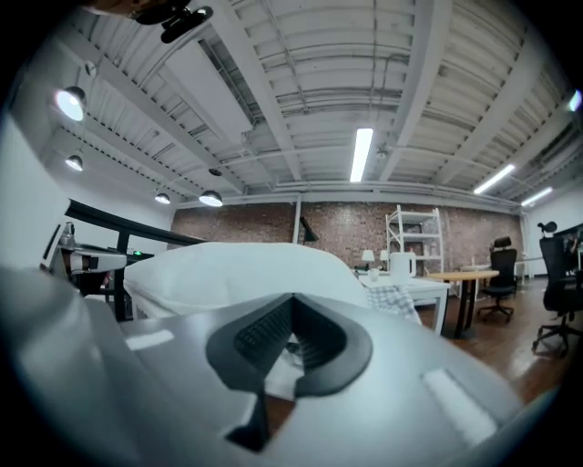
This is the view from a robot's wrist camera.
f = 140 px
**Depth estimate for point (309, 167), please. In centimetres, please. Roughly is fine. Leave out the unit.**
302

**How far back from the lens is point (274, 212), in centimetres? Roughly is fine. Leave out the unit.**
367

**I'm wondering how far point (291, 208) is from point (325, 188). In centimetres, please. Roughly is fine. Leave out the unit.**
103

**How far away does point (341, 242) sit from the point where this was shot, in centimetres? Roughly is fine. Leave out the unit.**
301

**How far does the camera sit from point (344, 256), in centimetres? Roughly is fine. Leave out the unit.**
291

